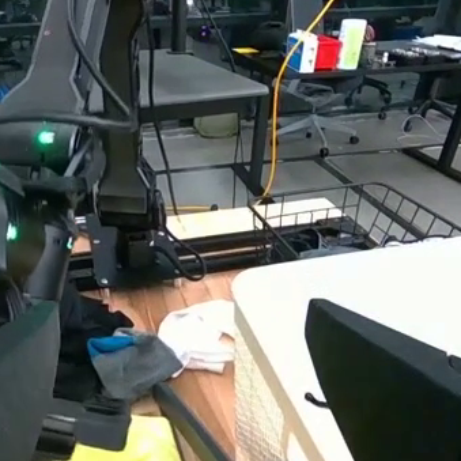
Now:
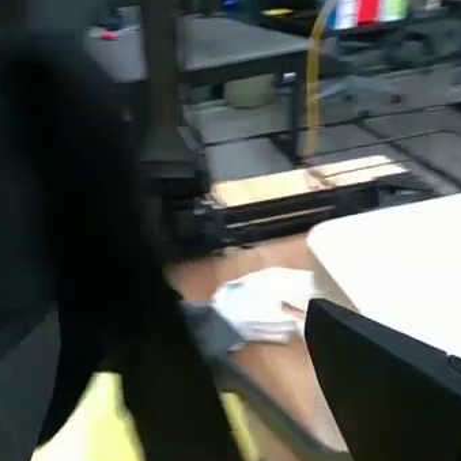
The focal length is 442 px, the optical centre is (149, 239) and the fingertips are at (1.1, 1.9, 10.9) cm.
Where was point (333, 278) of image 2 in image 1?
[247, 321]
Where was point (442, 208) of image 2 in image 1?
[366, 262]
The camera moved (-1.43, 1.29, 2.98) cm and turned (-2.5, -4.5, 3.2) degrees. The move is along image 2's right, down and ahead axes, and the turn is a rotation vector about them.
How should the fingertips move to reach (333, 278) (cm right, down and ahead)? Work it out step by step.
In image 1: (247, 321)
Lens distortion: small
Corrected for the turn = (247, 321) rotated by (2.5, 4.5, -3.2) degrees = (287, 296)
Parallax in x = 287 − 333 = -46 px
Pixels from centre = 287 − 149 = 138 px
Depth = (focal length × move right − pixels from centre × move ahead) / parallax = (442 × (-1.43) − 138 × 2.98) / (-46) = (-632.06 − 411.24) / (-46) = -1043.3 / (-46) = 22.7 cm
Right of the camera = (x − centre x) × depth / focal length = (333 − 149) × 22.7 / 442 = 9.4 cm
Down from the camera = (y − centre y) × depth / focal length = (278 − 239) × 22.7 / 442 = 2.0 cm
From the fingertips = (right, down, depth) − fingertips = (9.4, 2.0, 22.7) − (1.1, 1.9, 10.9) = (8.3, 0.1, 11.8) cm
Between the fingers? no
